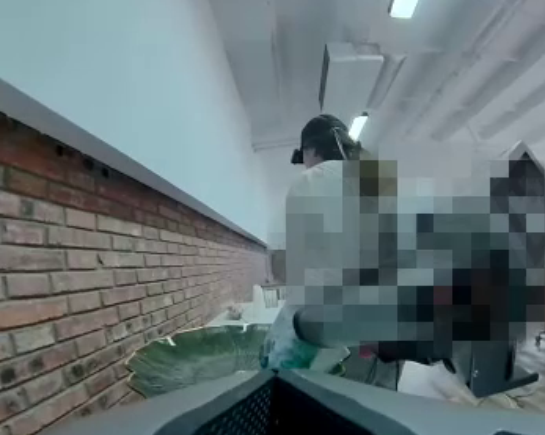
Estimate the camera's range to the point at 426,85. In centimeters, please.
277.4 cm
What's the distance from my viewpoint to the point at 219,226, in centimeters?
187.1 cm
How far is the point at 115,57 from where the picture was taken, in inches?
22.5 in
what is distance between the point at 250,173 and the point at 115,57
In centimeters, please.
234.0 cm
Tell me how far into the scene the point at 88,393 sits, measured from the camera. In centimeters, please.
42.5 cm
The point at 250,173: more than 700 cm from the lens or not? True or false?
False
